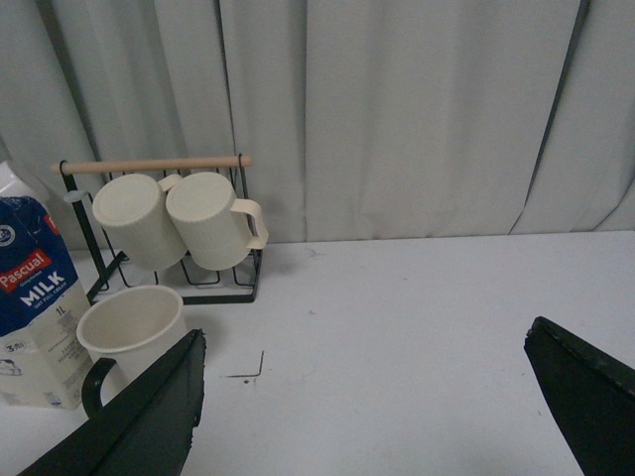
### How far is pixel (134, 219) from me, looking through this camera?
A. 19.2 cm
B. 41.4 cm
B

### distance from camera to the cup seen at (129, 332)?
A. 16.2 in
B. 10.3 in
A

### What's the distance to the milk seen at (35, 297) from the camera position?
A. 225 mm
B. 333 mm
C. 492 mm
B

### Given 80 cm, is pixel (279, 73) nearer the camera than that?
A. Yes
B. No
A

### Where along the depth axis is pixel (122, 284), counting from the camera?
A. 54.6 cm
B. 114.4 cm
A

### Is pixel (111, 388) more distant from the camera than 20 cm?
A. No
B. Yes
B

